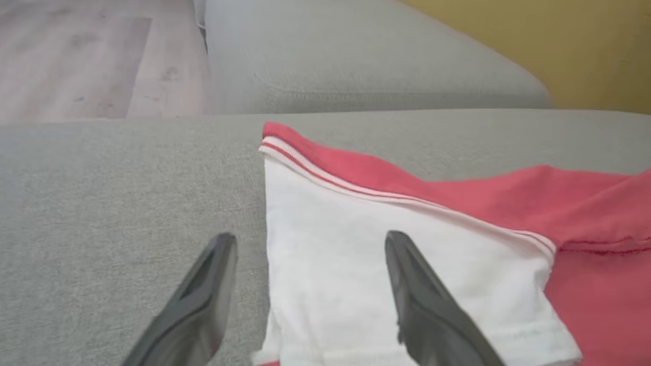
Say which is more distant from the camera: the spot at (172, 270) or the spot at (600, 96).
the spot at (600, 96)
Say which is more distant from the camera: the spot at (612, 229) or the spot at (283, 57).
the spot at (283, 57)
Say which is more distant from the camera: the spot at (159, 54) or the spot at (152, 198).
the spot at (159, 54)
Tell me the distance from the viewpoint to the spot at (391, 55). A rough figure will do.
646 mm
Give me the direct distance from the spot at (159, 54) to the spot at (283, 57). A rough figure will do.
1193 mm
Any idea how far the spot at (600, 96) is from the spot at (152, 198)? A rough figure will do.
754 mm
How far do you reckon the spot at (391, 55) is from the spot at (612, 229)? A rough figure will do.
474 mm
